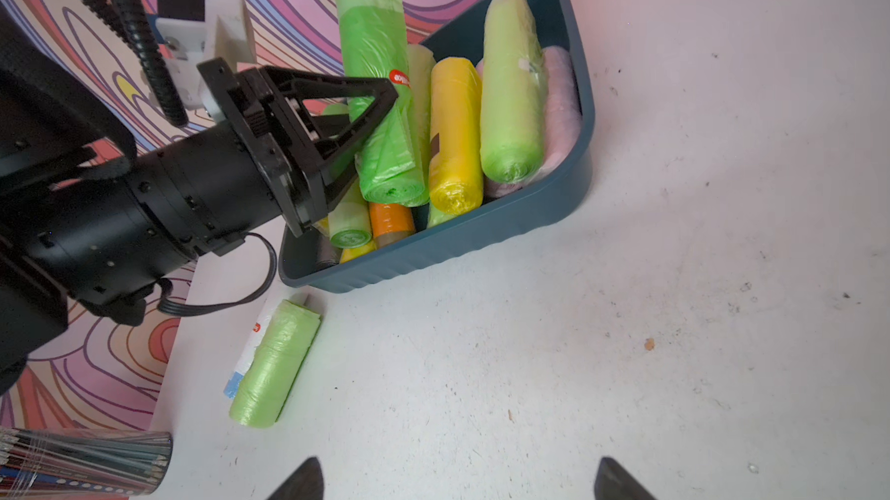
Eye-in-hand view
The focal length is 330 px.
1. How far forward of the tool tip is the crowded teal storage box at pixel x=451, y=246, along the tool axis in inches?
8.7
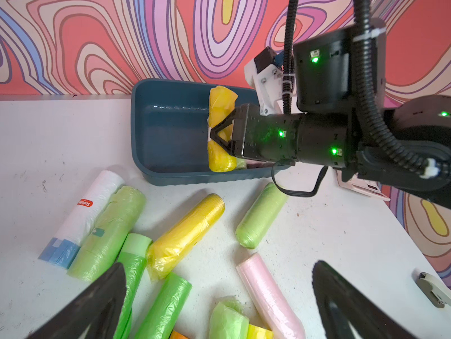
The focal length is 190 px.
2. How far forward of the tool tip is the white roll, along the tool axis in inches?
6.7
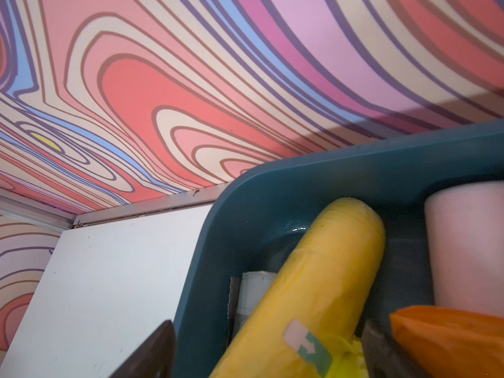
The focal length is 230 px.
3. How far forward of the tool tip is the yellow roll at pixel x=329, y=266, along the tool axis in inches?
1.6
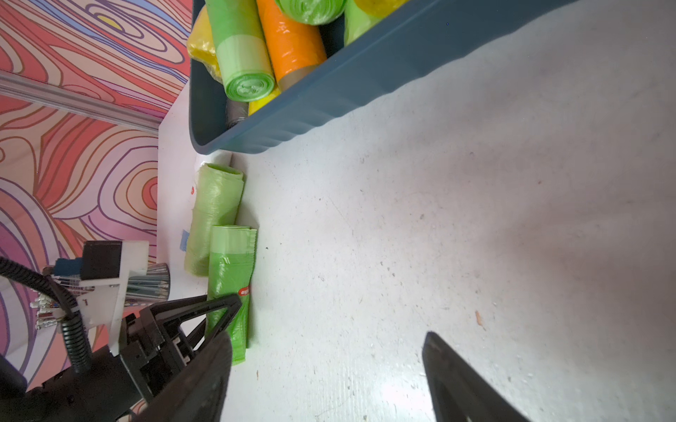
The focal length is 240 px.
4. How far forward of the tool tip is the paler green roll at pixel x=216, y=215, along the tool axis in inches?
7.6
